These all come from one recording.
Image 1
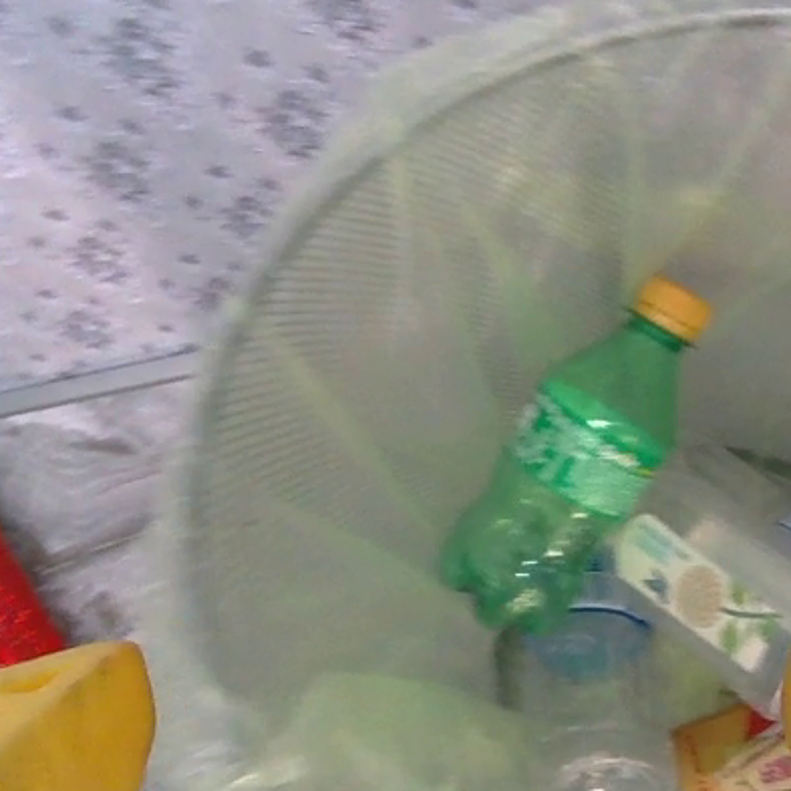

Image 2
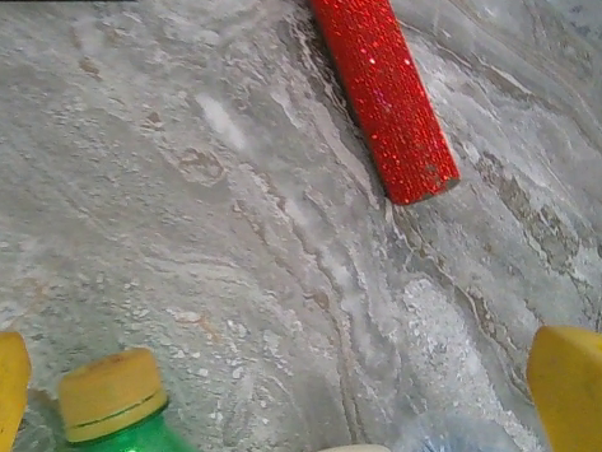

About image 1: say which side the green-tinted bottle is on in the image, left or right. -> right
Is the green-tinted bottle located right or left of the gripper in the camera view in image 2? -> left
